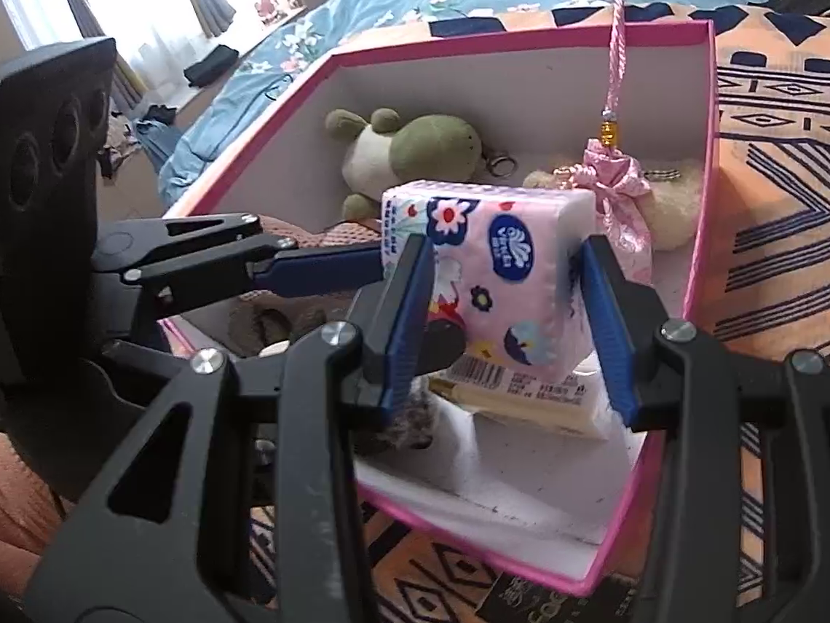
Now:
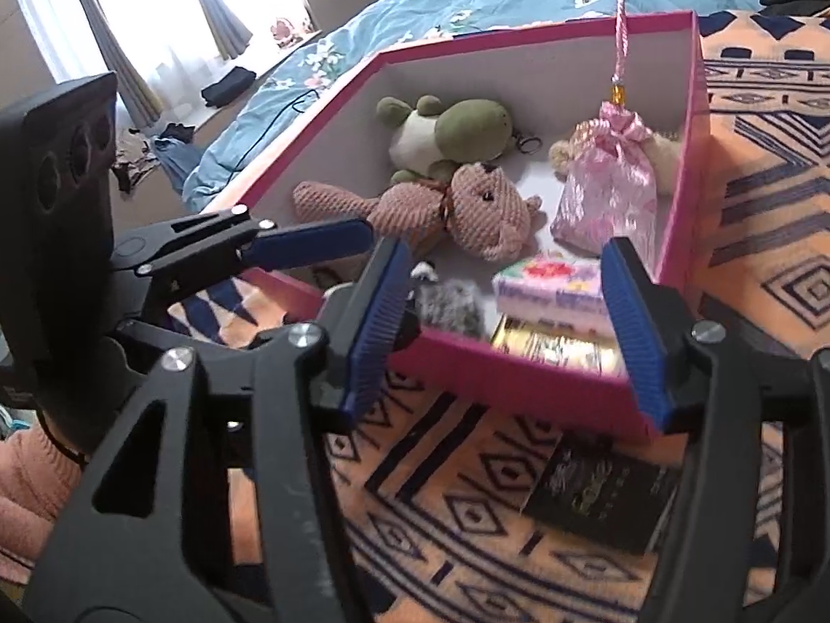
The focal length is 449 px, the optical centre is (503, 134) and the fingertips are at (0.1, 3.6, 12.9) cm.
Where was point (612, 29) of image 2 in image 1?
[606, 42]
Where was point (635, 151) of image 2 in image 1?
[627, 208]
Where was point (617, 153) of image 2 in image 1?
[604, 210]
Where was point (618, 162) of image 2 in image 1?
[605, 222]
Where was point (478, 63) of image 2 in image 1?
[445, 71]
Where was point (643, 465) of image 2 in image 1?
[606, 583]
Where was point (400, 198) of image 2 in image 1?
[346, 237]
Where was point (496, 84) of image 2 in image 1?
[465, 94]
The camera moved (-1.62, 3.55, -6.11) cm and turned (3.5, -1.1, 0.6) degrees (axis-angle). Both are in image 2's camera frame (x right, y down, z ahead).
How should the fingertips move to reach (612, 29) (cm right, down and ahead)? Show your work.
Match in image 1: (606, 42)
Lens distortion: small
Corrected for the turn = (606, 42) rotated by (-3.5, 1.1, -0.6) degrees = (613, 69)
Shift in y = 69 - 29 = 40 px
Pixels from centre = 69 - 134 = -65 px
Depth = (focal length * move down - pixels from centre * move ahead) / shift = (449 * 3.55 - (-65) * (-6.11)) / 40 = (1593.95 - 397.15) / 40 = 1196.8 / 40 = 29.9 cm
Right of the camera ≈ 7.6 cm
Down from the camera ≈ -7.3 cm
Offset = (right, down, depth) - fingertips = (7.6, -7.3, 29.9) - (0.1, 3.6, 12.9) = (7.5, -10.9, 17.0) cm
Would the fingertips close on that exact spot? no
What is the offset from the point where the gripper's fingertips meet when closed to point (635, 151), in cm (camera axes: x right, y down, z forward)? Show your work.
Match in image 1: (627, 208)
Lens distortion: small
Corrected for the turn = (627, 208) rotated by (-3.5, 1.1, -0.6) degrees = (639, 236)
Shift in y = 236 - 151 = 85 px
Pixels from centre = 236 - 134 = 102 px
Depth = (focal length * move down - pixels from centre * move ahead) / shift = (449 * 3.55 - 102 * (-6.11)) / 85 = (1593.95 - (-623.22)) / 85 = 2217.17 / 85 = 26.1 cm
Right of the camera ≈ 7.9 cm
Down from the camera ≈ 1.0 cm
Offset = (right, down, depth) - fingertips = (7.9, 1.0, 26.1) - (0.1, 3.6, 12.9) = (7.8, -2.6, 13.2) cm
Would the fingertips close on that exact spot? no
